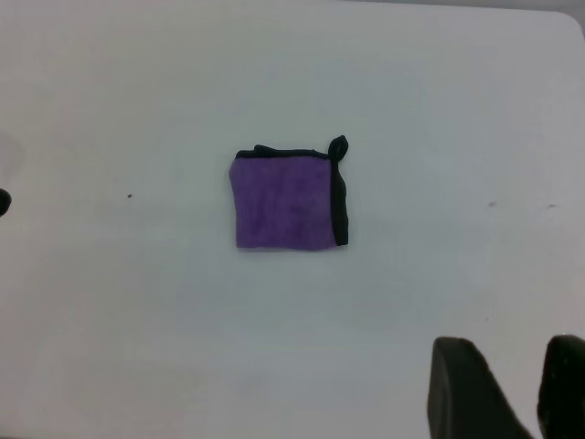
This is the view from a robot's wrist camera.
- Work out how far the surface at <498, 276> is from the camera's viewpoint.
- Around 53.5 centimeters.
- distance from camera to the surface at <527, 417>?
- Around 46.6 centimeters.
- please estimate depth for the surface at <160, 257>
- Around 54.3 centimeters.
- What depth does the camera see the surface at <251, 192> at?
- Around 57.4 centimeters.
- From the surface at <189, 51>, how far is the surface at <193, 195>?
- Around 21.4 centimeters.
